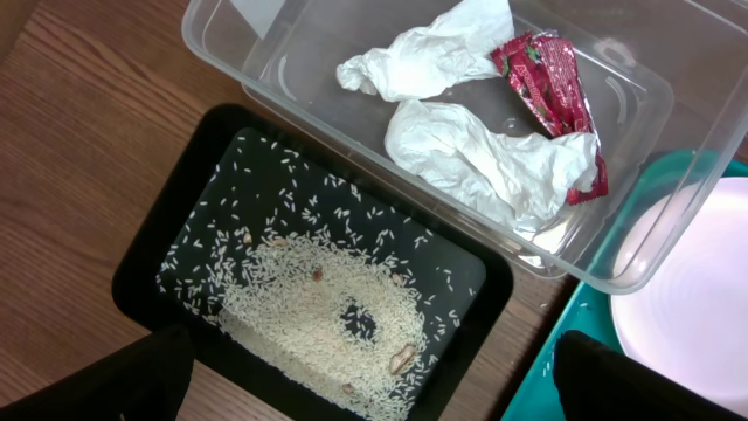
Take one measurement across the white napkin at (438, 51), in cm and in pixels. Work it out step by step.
Physical span ≈ 14.6 cm
Edge pixels: (340, 83), (512, 27)
Span in pixels = √((512 − 340)² + (83 − 27)²) = 181 px
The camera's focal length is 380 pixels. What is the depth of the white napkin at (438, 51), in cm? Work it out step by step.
Distance from the camera = focal length × physical span / span in pixels = 380 × 14.6 / 181 = 30.7 cm
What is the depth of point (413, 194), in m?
0.314
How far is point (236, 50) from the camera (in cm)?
28.4
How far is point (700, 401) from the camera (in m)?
0.061
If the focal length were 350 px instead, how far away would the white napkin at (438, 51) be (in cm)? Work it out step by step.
Distance from the camera = focal length × physical span / span in pixels = 350 × 14.6 / 181 = 28.2 cm
